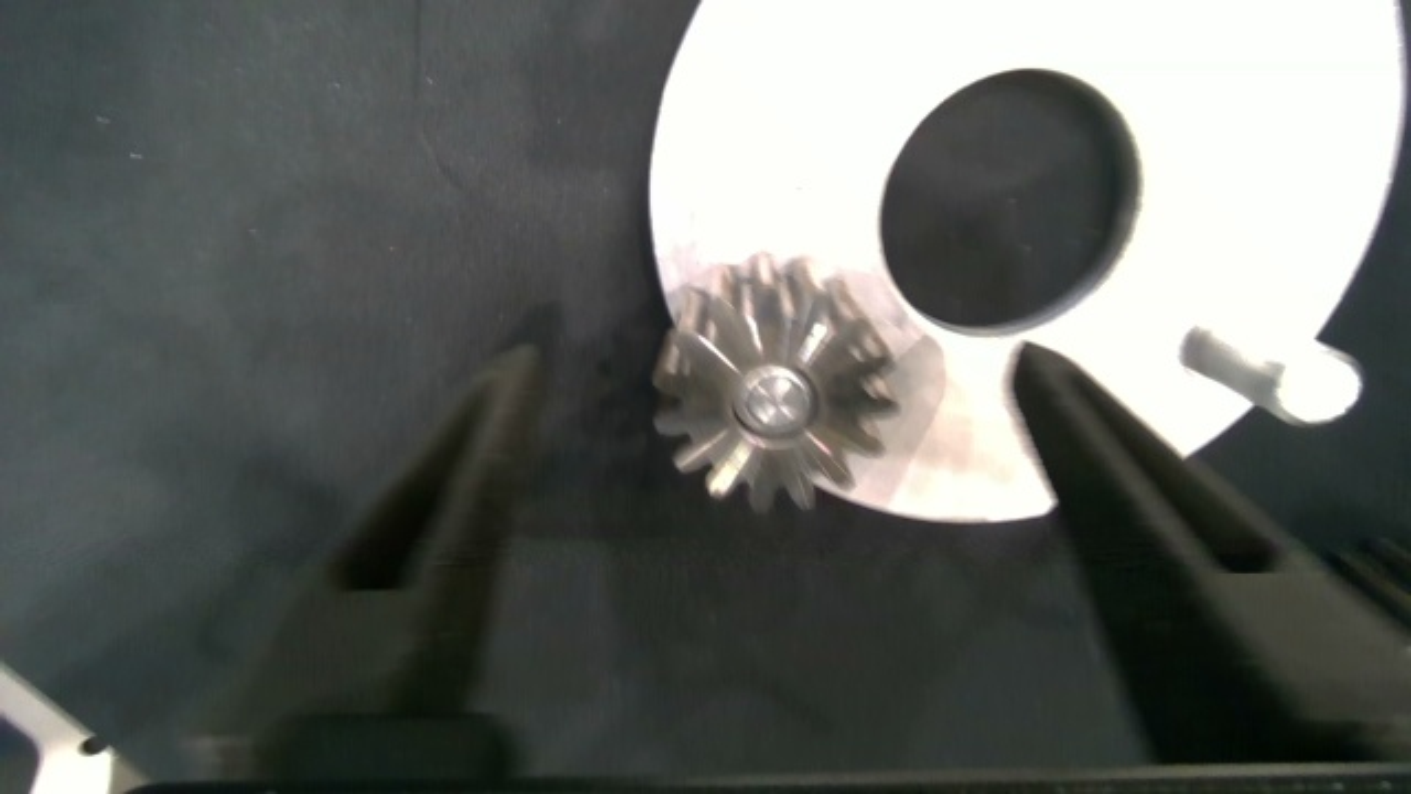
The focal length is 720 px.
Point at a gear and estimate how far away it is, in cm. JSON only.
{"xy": [777, 360], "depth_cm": 11.1}
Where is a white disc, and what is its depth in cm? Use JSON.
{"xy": [1251, 84], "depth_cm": 12.5}
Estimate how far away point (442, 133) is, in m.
0.137
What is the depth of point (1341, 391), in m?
0.119
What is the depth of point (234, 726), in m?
0.062
